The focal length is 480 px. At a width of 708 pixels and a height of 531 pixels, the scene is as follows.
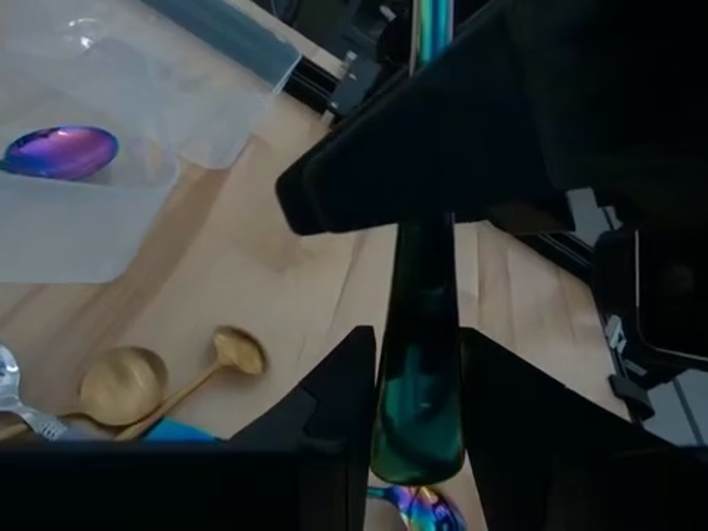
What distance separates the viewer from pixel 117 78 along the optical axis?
16.22 inches

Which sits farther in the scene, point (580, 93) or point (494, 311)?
point (494, 311)

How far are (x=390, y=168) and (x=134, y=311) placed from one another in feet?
0.825

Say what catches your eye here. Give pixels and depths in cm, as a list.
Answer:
- teal handle (416,339): 8.8 cm

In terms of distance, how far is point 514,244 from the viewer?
608mm

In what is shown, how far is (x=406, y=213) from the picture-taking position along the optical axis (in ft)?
0.240

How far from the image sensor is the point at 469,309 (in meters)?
0.459

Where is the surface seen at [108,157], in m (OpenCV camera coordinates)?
(-0.162, -0.072, 0.323)

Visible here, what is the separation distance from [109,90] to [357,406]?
417 millimetres

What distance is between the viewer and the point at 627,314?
146 millimetres

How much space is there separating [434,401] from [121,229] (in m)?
0.284

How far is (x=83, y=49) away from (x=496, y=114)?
0.456 meters

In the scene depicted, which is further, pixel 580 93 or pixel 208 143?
pixel 208 143

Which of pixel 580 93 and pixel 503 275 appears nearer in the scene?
pixel 580 93

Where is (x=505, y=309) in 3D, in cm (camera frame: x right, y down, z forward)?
(15.9, 4.6, 49.4)

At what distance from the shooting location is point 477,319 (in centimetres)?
45.4

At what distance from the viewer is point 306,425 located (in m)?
0.062

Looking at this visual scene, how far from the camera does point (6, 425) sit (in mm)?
215
